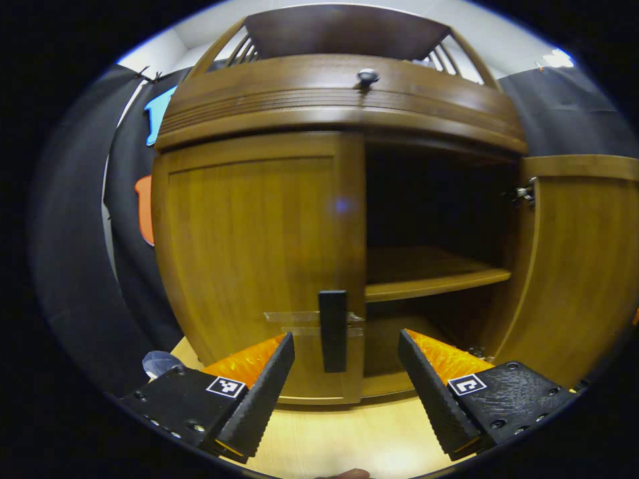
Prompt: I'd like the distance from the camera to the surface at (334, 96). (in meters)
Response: Roughly 0.19 meters

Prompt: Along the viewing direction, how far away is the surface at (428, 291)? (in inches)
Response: Roughly 9 inches

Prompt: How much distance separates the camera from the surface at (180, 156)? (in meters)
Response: Roughly 0.20 meters

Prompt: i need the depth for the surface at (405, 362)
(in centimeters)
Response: Roughly 11 centimeters

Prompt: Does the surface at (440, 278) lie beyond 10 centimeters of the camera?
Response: Yes

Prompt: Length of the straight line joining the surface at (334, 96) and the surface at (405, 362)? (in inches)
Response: Roughly 11 inches

